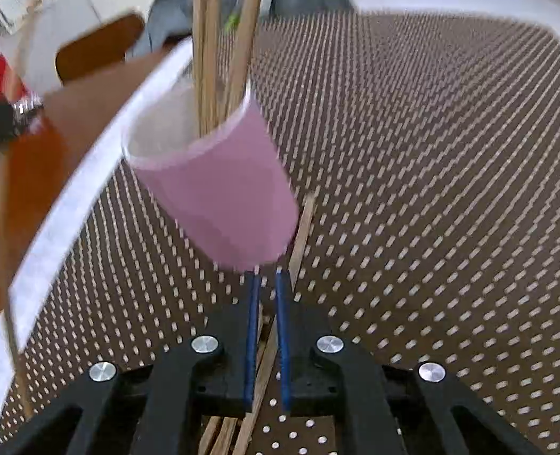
The range from the camera to point 394,212 is 0.238 metres.
Of point 499,55 and point 196,209, the one in front from the camera's view is point 196,209.
In the comparison between point 56,303 and point 281,0, the closer to the camera is point 56,303.
In camera coordinates, point 229,243 has a depth of 0.221 metres.
The camera depth at point 173,122 is 0.203 metres.
The distance from point 229,243 to point 196,209 is 0.039 metres.
A string stretched from point 394,212 to point 281,0 would measure 0.553 metres.
